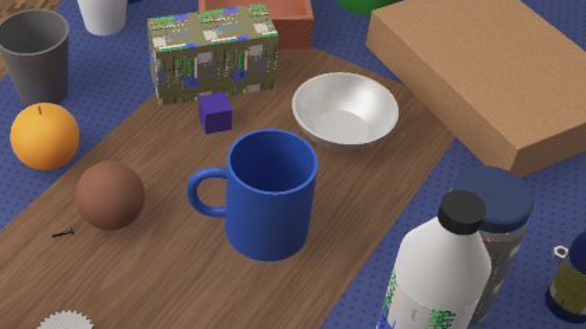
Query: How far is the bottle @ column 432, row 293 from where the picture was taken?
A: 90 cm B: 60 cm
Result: B
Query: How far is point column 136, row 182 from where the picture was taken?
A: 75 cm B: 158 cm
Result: A
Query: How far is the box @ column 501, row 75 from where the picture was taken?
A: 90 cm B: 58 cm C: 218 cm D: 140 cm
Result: A
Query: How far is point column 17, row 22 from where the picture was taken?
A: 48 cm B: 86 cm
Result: B
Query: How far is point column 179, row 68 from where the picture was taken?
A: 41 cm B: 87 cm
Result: B
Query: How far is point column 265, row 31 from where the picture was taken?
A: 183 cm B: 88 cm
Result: B
